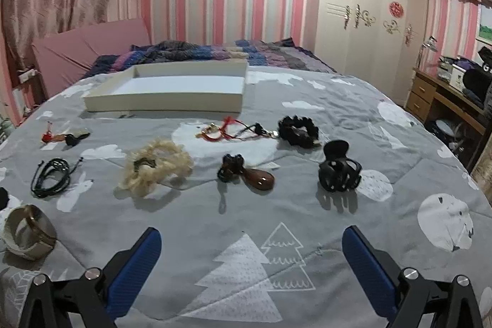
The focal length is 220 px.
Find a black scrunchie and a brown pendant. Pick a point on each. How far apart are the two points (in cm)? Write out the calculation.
Black scrunchie: pixel (298, 132), depth ≈ 30.3 cm
Brown pendant: pixel (250, 175), depth ≈ 23.3 cm
Gap across the image ≈ 8.8 cm
Depth gap = 30.3 − 23.3 = 7.0 cm
Distance = √(gap across the image² + depth gap²) = √(8.8² + 7.0²) = 11.2 cm
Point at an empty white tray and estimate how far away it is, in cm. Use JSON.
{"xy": [164, 100], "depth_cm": 34.9}
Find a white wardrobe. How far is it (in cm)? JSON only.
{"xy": [368, 25], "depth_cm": 198.2}
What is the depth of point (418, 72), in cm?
171.5
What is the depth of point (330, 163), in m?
0.226
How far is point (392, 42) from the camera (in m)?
2.059
